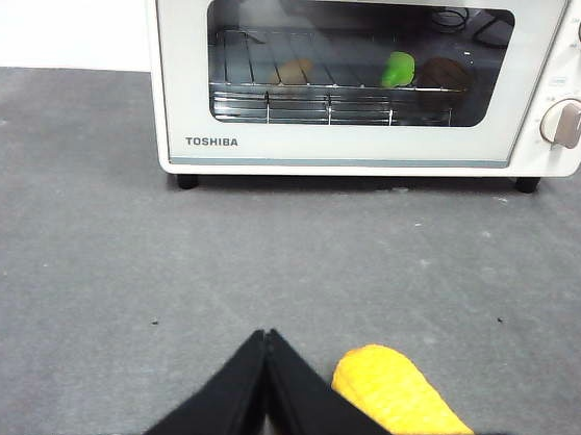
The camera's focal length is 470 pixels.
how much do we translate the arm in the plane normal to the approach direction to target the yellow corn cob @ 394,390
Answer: The move is 56 mm right and 61 mm down.
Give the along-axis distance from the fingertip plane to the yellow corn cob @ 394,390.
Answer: Estimated 70 mm.
